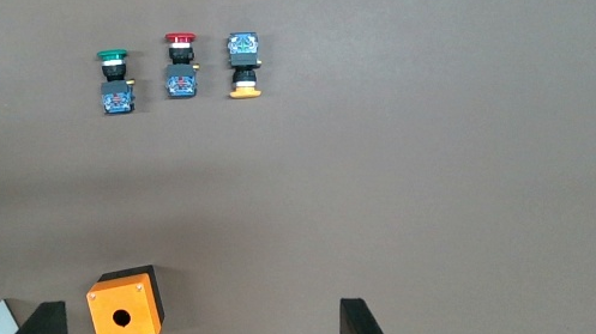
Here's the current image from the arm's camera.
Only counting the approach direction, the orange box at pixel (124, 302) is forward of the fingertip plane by 38cm.
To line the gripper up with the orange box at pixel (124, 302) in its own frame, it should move 12cm left and 18cm down.
